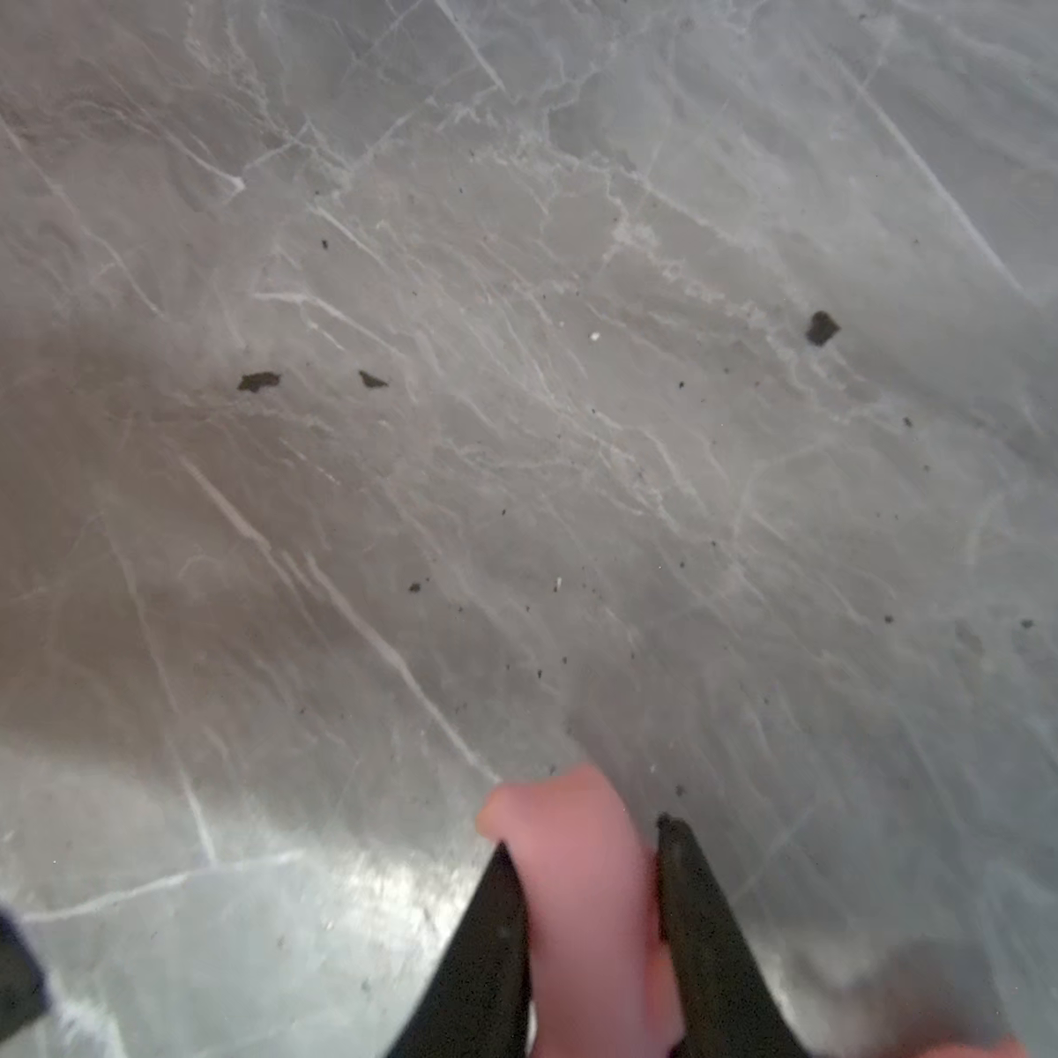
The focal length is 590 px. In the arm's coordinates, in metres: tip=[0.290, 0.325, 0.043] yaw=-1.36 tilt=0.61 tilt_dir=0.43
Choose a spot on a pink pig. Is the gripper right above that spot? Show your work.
Pink pig: pixel (584, 880)
Spot straight below the gripper: (589, 851)
Offset right in the image ≈ 0.002 m
Offset up in the image ≈ 0.003 m
Image right, in the arm's axes = (cos(yaw), sin(yaw)) = (cos(-1.36), sin(-1.36)) = (0.209, -0.978)
Image up, in the arm's axes = (-sin(yaw), cos(yaw)) = (0.978, 0.209)
Move = offset right * image right + offset up * image up = 0.002 * (0.209, -0.978) + 0.003 * (0.978, 0.209) = (0.003, -0.001) m
New position = tip + move = (0.290, 0.325) + (0.003, -0.001) = (0.293, 0.324) m
Distance to move = sqrt(0.003^2 + (-0.001)^2) = 0.003 m
Lined up (within 0.02 m)? 0.003 < 0.02, so yes
